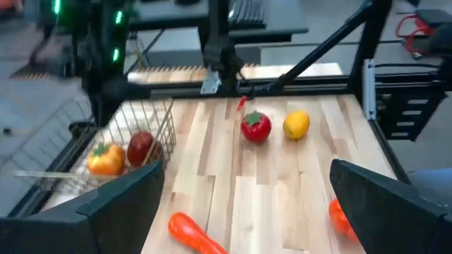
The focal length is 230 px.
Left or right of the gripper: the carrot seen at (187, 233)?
Left for the carrot seen at (187, 233).
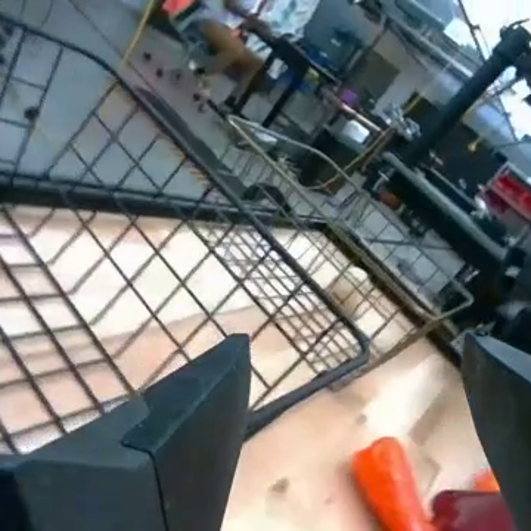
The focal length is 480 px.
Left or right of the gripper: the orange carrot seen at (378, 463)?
Right for the orange carrot seen at (378, 463).
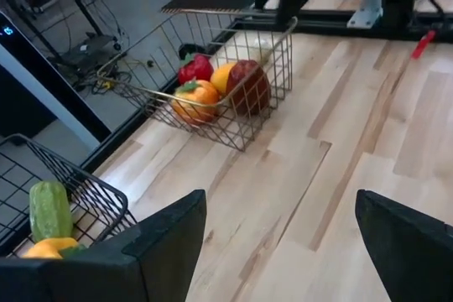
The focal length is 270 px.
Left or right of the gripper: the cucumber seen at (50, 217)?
Left for the cucumber seen at (50, 217).
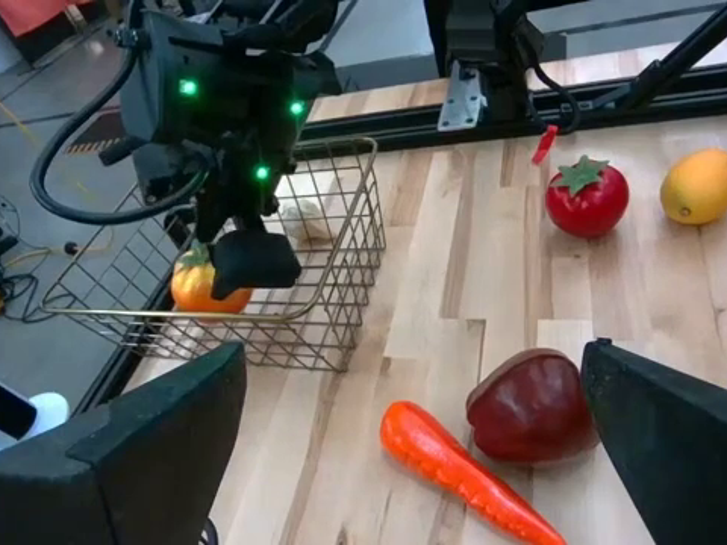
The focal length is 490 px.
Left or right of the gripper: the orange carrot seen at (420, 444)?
Right for the orange carrot seen at (420, 444).
